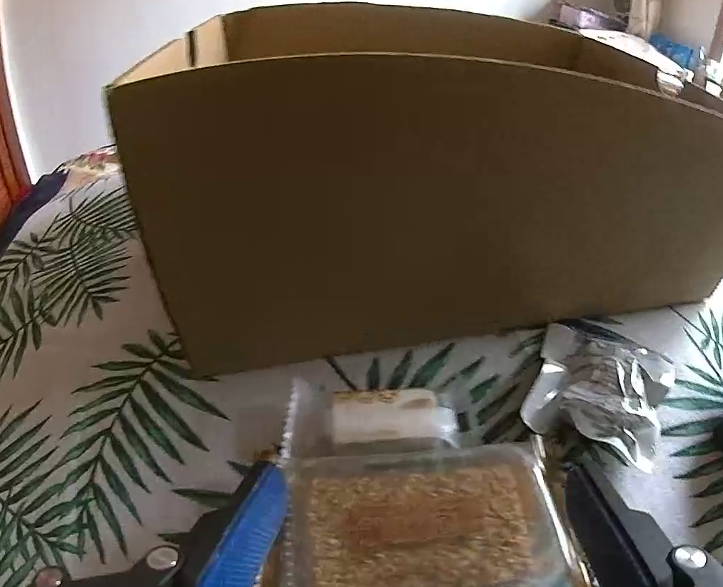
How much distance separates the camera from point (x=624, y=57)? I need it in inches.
Around 10.3 in.
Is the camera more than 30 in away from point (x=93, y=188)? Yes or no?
no
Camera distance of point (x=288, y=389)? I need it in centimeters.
Estimated at 17.2 cm.
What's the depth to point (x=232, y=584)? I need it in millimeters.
Approximately 72 mm.
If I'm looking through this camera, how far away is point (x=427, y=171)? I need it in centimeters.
It's 13.0 cm away.
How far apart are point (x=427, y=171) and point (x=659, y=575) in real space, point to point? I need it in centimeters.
Close to 12.1 cm.
